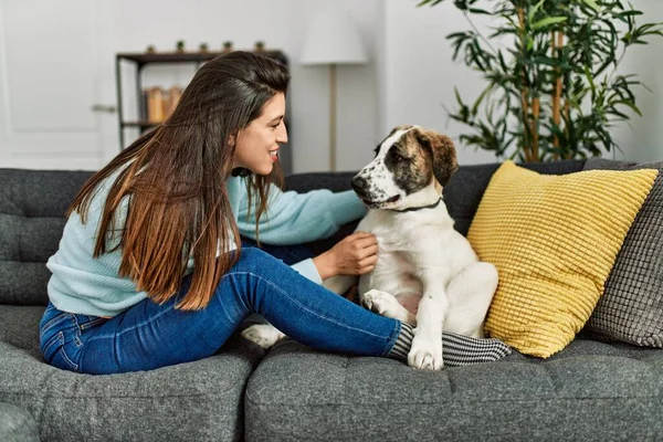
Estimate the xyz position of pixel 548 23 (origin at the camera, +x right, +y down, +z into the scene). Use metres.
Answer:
(0.83, -0.75, 2.47)

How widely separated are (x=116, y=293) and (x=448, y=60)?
2.75 meters

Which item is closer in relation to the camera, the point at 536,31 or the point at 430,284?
the point at 430,284

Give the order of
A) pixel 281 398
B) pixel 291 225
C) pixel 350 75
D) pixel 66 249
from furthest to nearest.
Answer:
pixel 350 75, pixel 291 225, pixel 66 249, pixel 281 398

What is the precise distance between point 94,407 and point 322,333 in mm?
552

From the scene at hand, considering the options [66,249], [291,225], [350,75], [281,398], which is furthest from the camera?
[350,75]

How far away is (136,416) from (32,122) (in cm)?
431

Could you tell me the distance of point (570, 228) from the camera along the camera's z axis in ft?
5.92

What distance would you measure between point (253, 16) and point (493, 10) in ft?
7.33

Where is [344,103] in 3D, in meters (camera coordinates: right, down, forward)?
(0.10, -0.92, 5.04)

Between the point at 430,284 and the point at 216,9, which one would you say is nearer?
the point at 430,284

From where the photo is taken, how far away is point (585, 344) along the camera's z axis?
1.75 m

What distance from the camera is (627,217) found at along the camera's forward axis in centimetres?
175

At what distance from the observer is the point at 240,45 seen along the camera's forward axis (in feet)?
16.8

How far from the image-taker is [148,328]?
160cm

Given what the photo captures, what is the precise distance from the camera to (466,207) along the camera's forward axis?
227 cm

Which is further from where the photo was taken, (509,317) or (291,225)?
(291,225)

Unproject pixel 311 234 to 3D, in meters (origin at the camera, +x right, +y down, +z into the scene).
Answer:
(-0.07, 0.05, 2.18)

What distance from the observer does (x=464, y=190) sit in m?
2.28

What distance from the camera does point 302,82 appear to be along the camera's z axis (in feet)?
16.6

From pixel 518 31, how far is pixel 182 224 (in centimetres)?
172

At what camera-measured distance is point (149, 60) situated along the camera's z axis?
4.86m

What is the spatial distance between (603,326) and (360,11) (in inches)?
144
